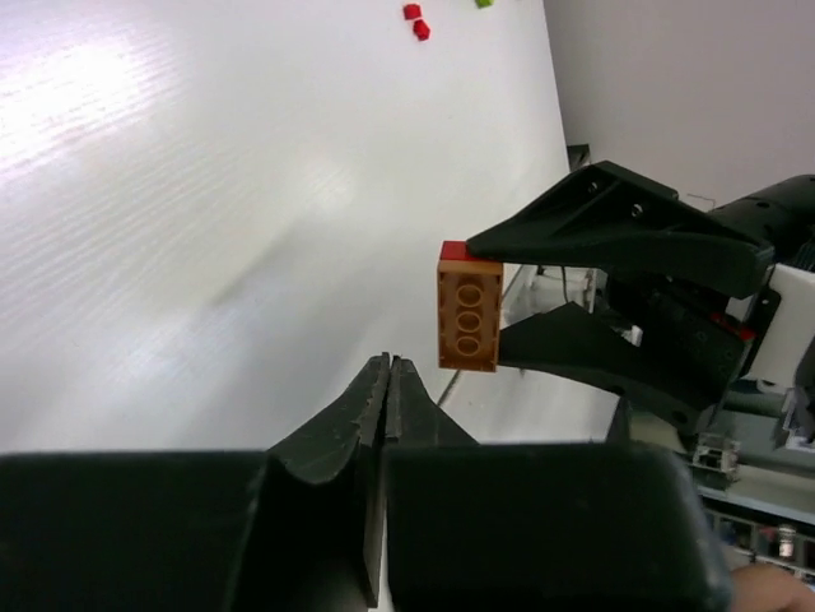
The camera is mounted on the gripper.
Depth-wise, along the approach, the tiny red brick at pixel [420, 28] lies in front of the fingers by 0.40m.
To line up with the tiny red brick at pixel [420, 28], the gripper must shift right.
